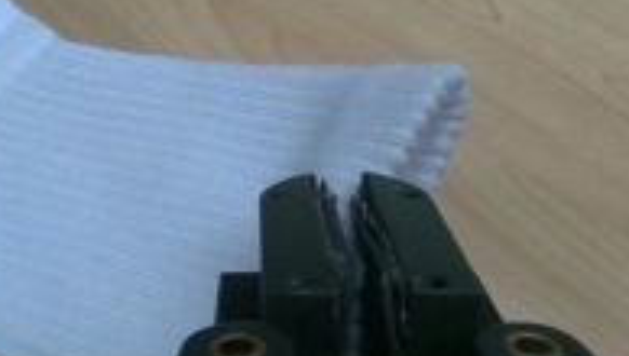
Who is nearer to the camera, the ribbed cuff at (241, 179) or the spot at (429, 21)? ribbed cuff at (241, 179)
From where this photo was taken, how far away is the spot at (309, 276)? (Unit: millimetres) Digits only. 78
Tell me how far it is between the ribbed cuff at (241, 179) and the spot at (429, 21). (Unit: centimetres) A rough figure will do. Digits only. 14
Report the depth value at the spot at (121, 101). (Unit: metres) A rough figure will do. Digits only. 0.14
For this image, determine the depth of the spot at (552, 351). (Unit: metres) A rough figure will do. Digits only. 0.07
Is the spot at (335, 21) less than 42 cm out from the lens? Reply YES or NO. YES.
